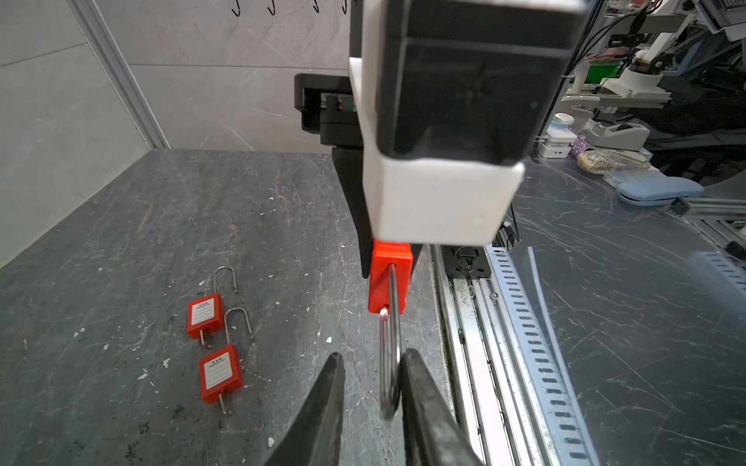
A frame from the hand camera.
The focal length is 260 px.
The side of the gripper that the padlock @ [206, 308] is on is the left.
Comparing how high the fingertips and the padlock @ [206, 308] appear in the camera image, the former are lower.
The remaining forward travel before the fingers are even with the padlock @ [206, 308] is 21 centimeters.
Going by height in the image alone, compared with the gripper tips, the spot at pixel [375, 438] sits lower.
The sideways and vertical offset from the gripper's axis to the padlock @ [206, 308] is 23 centimeters left and 17 centimeters down.
